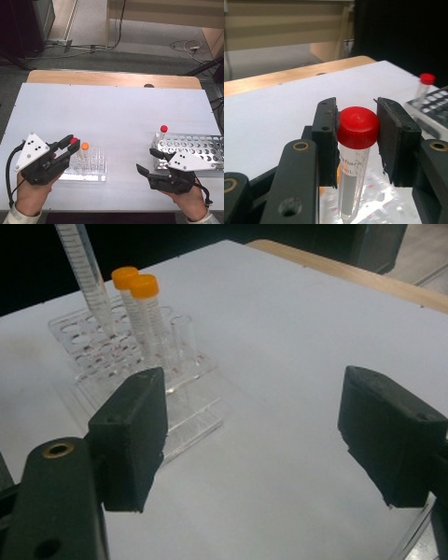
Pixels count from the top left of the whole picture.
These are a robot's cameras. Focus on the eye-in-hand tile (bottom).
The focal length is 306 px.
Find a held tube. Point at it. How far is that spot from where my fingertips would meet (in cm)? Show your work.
Where the fingertips would meet: at (256, 409), depth ≈ 11.2 cm
Held tube: at (85, 272), depth ≈ 20.4 cm
Forward = object depth - fingertip depth = 20.4 - 11.2 = 9.2 cm
Right of the fingertips ≈ -10.7 cm
Down from the fingertips ≈ -8.7 cm
Total distance = sqrt(forward^2 + right^2 + down^2) = sqrt(9.2^2 + (-10.7)^2 + (-8.7)^2) = 16.6 cm
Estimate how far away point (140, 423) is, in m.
0.077
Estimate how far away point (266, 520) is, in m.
0.216
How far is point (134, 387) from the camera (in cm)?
8.7
